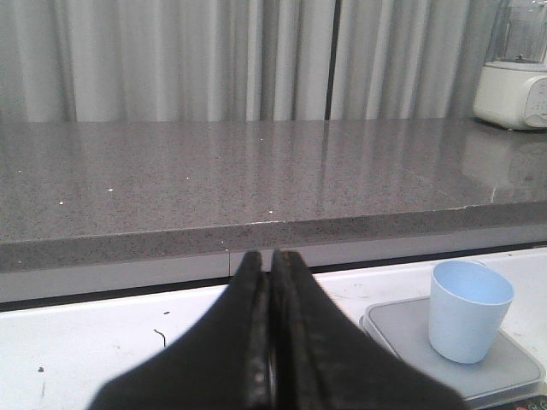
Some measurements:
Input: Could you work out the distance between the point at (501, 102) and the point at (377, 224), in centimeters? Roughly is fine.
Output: approx. 77 centimeters
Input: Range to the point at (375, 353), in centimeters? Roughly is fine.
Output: approx. 7 centimeters
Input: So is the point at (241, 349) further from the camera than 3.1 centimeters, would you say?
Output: yes
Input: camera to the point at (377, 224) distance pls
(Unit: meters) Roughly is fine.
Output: approx. 0.63 meters
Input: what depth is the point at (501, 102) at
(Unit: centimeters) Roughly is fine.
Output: approx. 117 centimeters
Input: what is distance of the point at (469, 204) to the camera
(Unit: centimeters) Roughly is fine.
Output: approx. 67 centimeters
